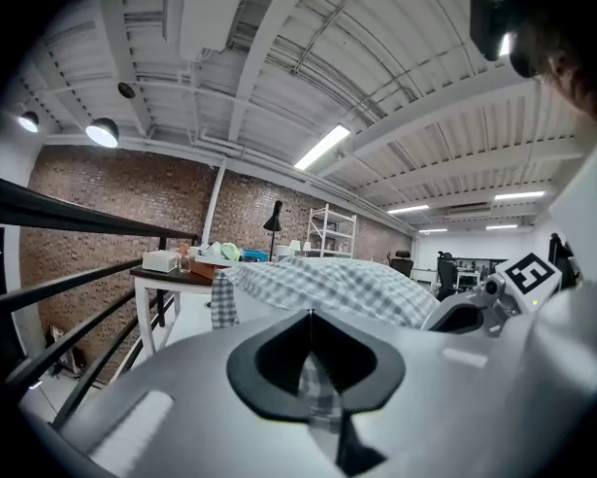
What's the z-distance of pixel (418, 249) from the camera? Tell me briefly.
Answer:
The estimated depth of pixel (418, 249) from the camera is 463.3 centimetres.
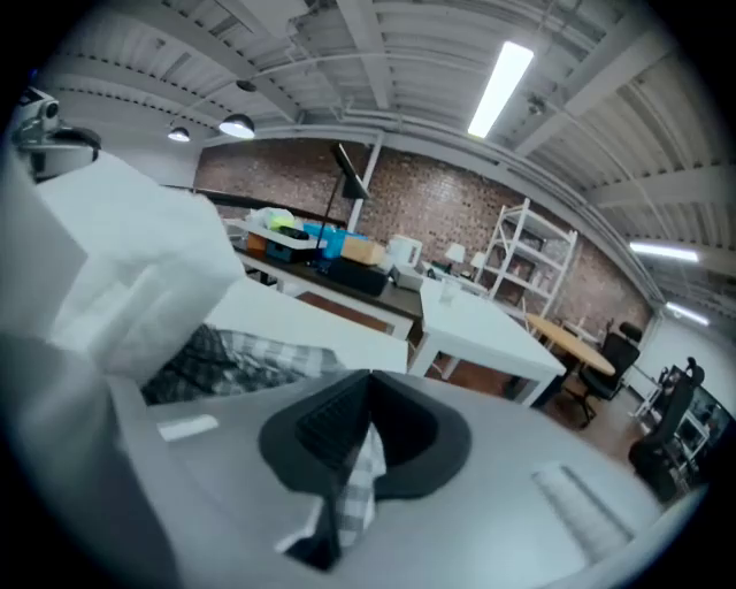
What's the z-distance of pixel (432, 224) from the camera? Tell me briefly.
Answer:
The estimated depth of pixel (432, 224) from the camera is 245.5 centimetres.
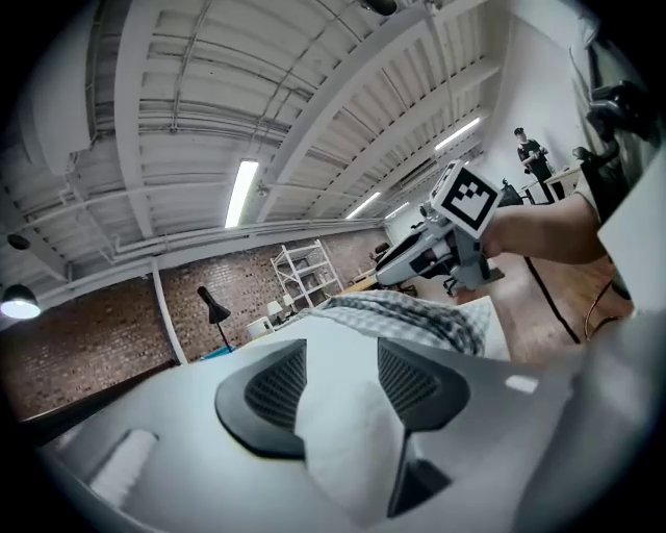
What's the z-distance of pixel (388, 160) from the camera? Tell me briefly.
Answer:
The estimated depth of pixel (388, 160) from the camera is 344.5 centimetres.
